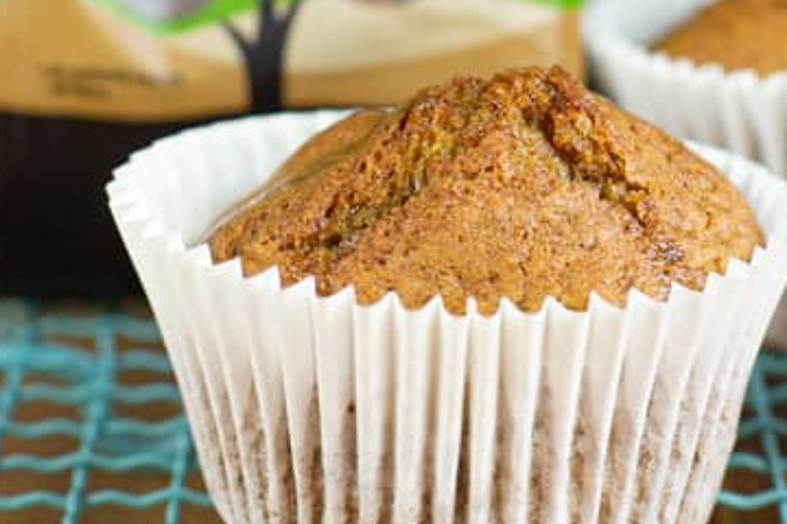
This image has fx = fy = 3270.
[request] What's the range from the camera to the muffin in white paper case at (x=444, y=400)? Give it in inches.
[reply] In camera coordinates, the muffin in white paper case at (x=444, y=400) has a depth of 16.2 in.
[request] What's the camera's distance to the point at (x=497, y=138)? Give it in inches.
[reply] The camera depth at the point at (x=497, y=138) is 16.7 in.
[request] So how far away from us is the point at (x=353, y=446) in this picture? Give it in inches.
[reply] The z-distance from the camera to the point at (x=353, y=446) is 16.5 in.
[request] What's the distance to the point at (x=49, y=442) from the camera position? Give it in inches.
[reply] The camera depth at the point at (x=49, y=442) is 18.3 in.
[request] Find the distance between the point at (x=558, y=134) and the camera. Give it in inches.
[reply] The point at (x=558, y=134) is at a depth of 16.8 in.
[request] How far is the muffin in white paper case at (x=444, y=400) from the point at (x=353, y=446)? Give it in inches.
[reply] Between the muffin in white paper case at (x=444, y=400) and the point at (x=353, y=446), the distance is 0.6 in.
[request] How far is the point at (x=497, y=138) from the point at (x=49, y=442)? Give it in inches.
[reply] Taking depth into account, the point at (x=497, y=138) and the point at (x=49, y=442) are 3.5 in apart.
